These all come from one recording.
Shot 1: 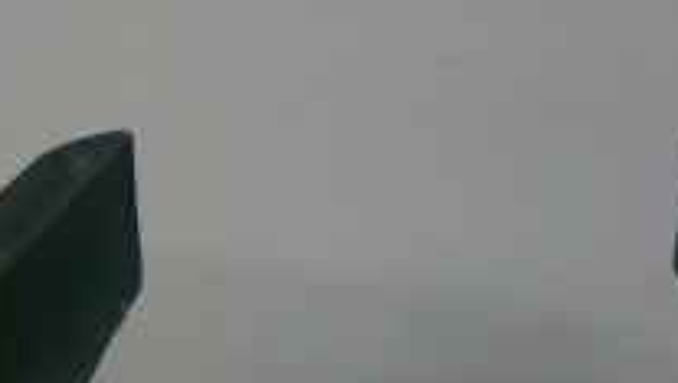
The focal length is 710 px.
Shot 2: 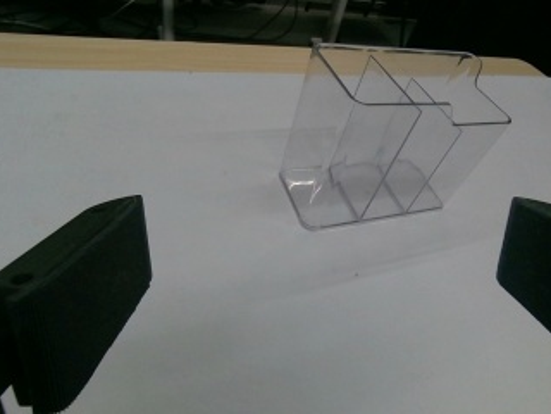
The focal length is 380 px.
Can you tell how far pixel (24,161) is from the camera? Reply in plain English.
Pixel (24,161) is at a depth of 24.9cm.
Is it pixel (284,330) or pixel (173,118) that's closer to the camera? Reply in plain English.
Between pixel (284,330) and pixel (173,118), the one more in the foreground is pixel (284,330).
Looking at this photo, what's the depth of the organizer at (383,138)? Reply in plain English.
The camera sees the organizer at (383,138) at a depth of 20.4cm.
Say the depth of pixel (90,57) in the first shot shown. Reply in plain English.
The distance between the lens and pixel (90,57) in the first shot shown is 28.6cm.
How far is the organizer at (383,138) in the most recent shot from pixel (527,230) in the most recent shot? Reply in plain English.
The direct distance between the organizer at (383,138) in the most recent shot and pixel (527,230) in the most recent shot works out to 12.5cm.
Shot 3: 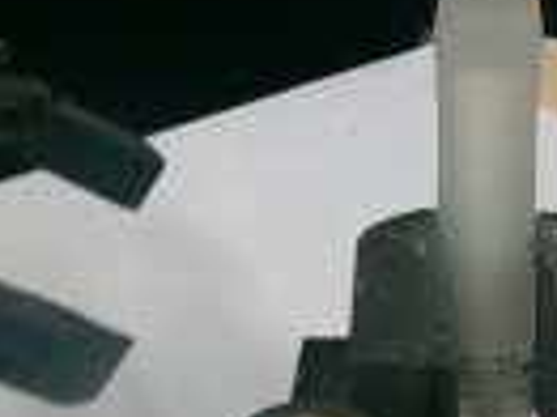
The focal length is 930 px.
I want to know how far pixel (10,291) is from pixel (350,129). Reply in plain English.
A straight line from pixel (10,291) to pixel (350,129) would be 31.4cm long.
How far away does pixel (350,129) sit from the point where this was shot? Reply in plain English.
The distance from the camera to pixel (350,129) is 52.4cm.
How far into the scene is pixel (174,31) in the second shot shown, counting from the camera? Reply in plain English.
The estimated depth of pixel (174,31) in the second shot shown from the camera is 164.6cm.
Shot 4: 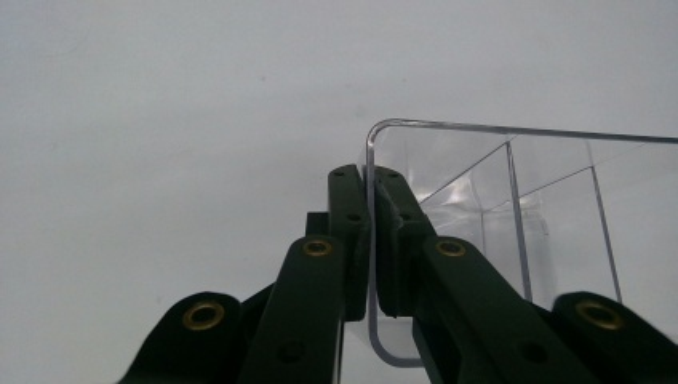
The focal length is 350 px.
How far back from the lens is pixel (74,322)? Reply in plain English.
In this image, the depth of pixel (74,322) is roughly 16.9cm.
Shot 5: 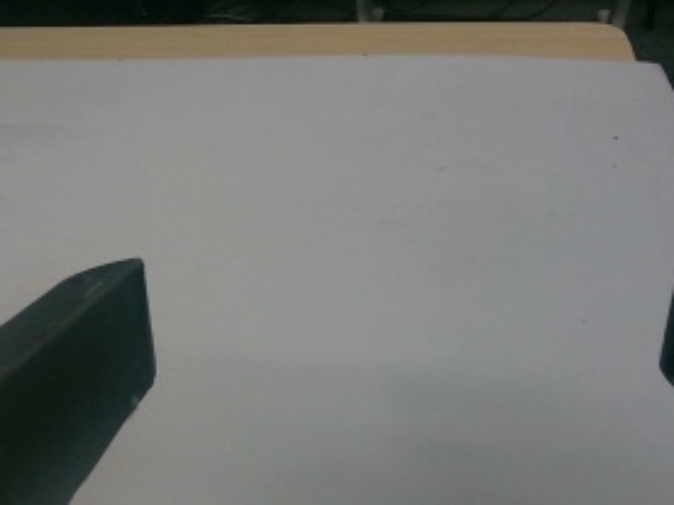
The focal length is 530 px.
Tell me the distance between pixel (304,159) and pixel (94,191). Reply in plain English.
A straight line from pixel (304,159) to pixel (94,191) would be 12.7cm long.
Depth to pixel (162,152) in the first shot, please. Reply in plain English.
Pixel (162,152) in the first shot sits 25.2cm from the camera.
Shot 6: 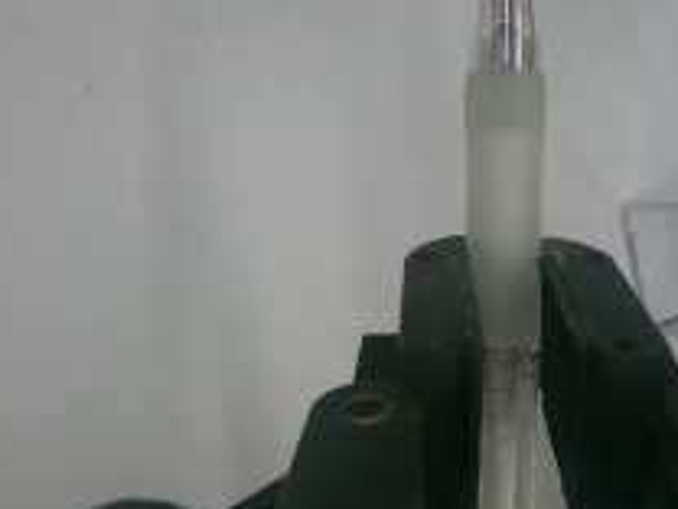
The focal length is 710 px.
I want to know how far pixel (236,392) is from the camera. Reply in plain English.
Along the camera's viewing axis, pixel (236,392) is 18.7cm out.
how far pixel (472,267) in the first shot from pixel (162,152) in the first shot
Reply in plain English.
As the crow flies, pixel (472,267) in the first shot to pixel (162,152) in the first shot is 11.5cm.
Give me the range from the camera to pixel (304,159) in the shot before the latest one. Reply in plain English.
Measured from the camera, pixel (304,159) in the shot before the latest one is 31.6cm away.
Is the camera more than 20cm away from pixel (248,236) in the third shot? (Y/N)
Y
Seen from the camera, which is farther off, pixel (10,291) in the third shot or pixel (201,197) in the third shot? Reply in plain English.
Looking at pixel (10,291) in the third shot and pixel (201,197) in the third shot, the one further back is pixel (201,197) in the third shot.
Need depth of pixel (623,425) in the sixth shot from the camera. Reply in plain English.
The camera is separated from pixel (623,425) in the sixth shot by 7.2cm.
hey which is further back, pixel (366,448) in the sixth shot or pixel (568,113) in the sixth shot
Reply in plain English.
Depth comparison of pixel (366,448) in the sixth shot and pixel (568,113) in the sixth shot: the farther is pixel (568,113) in the sixth shot.
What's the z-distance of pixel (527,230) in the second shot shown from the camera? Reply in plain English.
Relative to the camera, pixel (527,230) in the second shot shown sits at a depth of 8.6cm.
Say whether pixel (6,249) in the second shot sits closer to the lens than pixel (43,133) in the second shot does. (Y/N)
Y
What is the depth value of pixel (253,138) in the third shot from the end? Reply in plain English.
The camera is separated from pixel (253,138) in the third shot from the end by 20.4cm.
